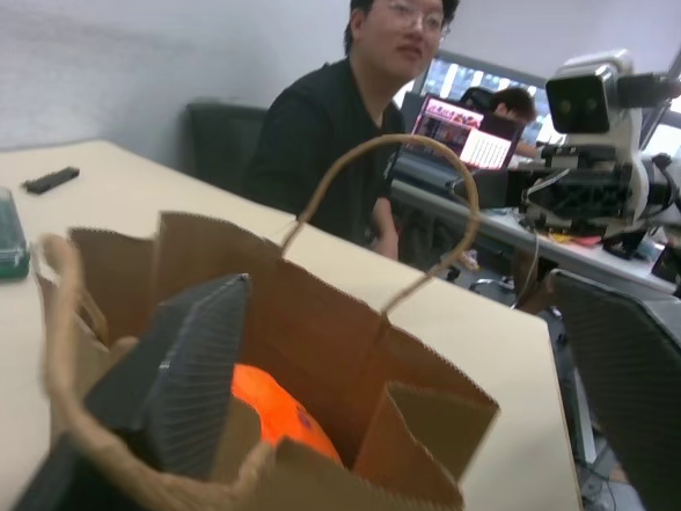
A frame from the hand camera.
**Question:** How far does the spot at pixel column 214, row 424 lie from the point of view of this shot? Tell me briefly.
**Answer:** Estimated at 80 millimetres.

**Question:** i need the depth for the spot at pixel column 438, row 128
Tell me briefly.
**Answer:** Roughly 1375 millimetres from the viewpoint.

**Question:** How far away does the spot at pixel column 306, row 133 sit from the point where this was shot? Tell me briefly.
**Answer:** I'd say 891 millimetres.

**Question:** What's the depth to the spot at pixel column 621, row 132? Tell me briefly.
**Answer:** The spot at pixel column 621, row 132 sits about 319 millimetres away.

